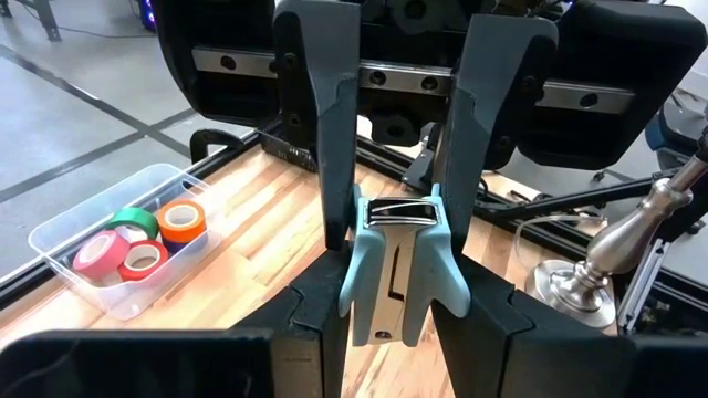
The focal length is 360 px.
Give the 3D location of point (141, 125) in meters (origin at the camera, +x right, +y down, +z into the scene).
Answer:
(-1.302, -0.464, 2.147)

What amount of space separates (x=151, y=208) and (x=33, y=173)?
167.9 cm

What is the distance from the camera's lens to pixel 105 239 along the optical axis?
46.6cm

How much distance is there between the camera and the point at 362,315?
10.0 cm

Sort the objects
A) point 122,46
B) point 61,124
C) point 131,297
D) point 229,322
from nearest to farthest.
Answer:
point 131,297 → point 229,322 → point 61,124 → point 122,46

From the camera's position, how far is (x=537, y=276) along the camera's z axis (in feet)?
1.987

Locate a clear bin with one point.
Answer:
[66,226]

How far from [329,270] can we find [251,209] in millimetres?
567

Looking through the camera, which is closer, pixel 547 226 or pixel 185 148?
pixel 547 226

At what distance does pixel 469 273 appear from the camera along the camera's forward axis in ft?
0.270

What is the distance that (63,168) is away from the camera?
1.752 metres

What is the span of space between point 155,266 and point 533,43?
0.498 m

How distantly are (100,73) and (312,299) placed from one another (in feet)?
10.354

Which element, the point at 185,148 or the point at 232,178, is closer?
the point at 232,178

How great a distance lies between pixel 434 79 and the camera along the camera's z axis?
0.138m

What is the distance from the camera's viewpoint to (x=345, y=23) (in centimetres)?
12.1

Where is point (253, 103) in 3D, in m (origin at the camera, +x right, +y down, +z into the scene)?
(-0.046, -0.044, 0.160)

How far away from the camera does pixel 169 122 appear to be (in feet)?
7.302
